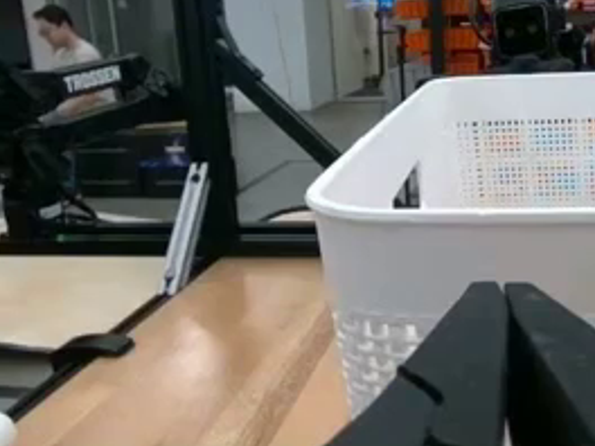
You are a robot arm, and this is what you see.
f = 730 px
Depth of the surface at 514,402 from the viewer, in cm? 8.7
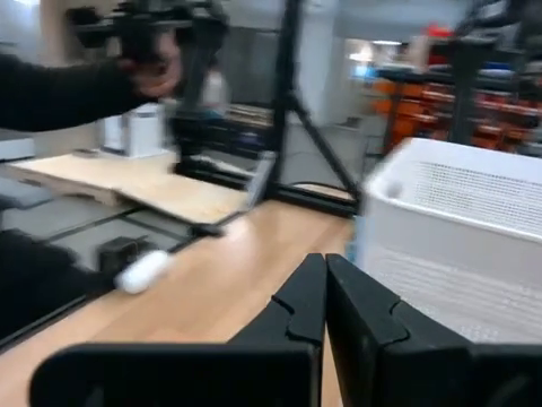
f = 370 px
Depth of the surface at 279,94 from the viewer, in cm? 74.6
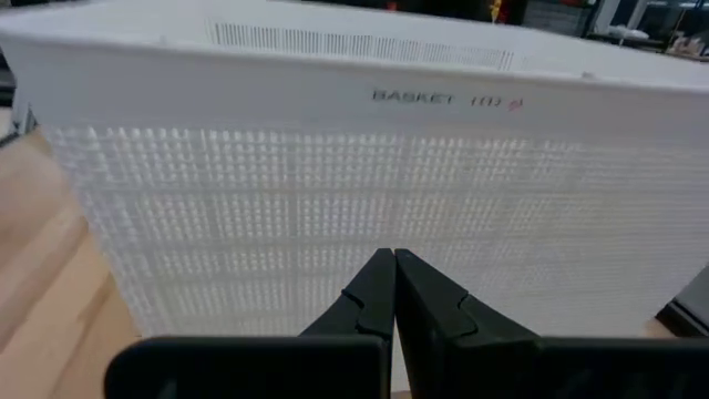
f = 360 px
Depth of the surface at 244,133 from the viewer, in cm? 12.0
